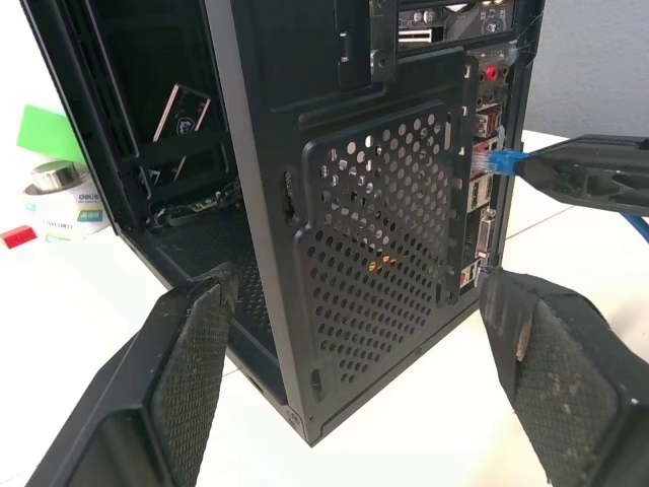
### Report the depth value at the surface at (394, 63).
16.4 centimeters.

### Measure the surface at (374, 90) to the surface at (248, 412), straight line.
20.0 centimeters or so.

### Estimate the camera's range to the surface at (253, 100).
Somewhere near 13.2 centimeters.

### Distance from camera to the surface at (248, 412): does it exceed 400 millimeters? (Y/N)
N

